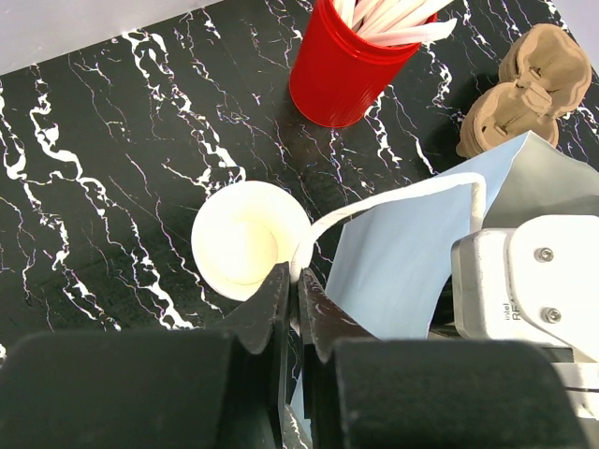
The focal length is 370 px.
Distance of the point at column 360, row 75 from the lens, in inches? 13.4 in
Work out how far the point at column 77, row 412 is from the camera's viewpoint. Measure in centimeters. 3.0 cm
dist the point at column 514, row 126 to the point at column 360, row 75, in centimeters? 25.1 cm
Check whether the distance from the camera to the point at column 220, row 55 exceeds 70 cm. Nope
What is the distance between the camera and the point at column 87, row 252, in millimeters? 367 mm
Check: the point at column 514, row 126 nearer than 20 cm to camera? Nope
